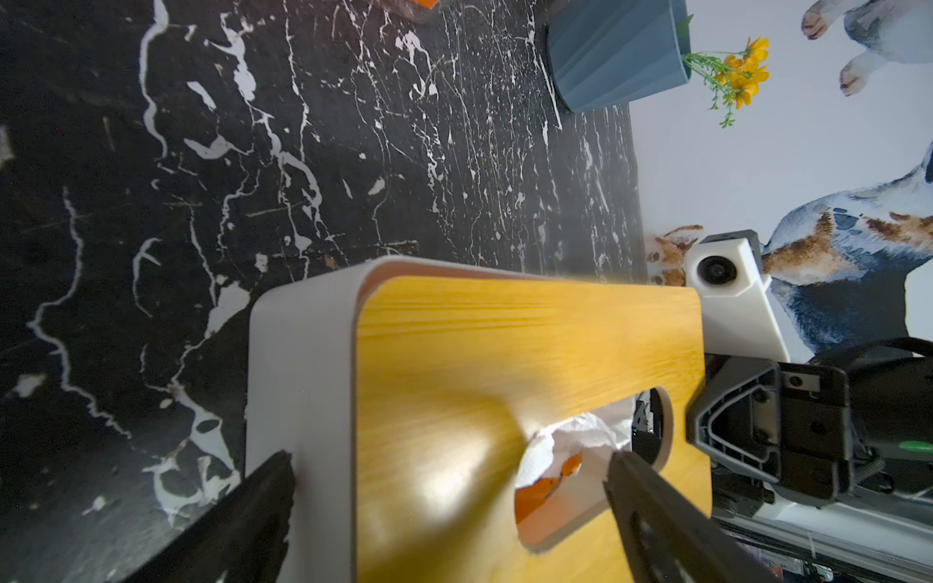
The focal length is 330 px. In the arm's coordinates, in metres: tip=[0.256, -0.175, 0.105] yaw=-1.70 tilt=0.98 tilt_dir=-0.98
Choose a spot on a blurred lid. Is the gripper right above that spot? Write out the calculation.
Blurred lid: pixel (454, 469)
Spot straight below the gripper: (456, 469)
Error right in the picture ≈ -0.010 m
Error up in the picture ≈ 0.005 m
Picture right, in the arm's axes = (cos(yaw), sin(yaw)) = (cos(-1.70), sin(-1.70)) = (-0.129, -0.992)
Picture up, in the arm's axes = (-sin(yaw), cos(yaw)) = (0.992, -0.129)
Move = error right · picture right + error up · picture up = -0.010 · (-0.129, -0.992) + 0.005 · (0.992, -0.129) = (0.006, 0.009) m
New position = tip + move = (0.256, -0.175) + (0.006, 0.009) = (0.262, -0.166) m
Length of the move = √(0.006² + 0.009²) = 0.011 m
Lined up (within 0.02 m)? 0.011 < 0.02, so yes
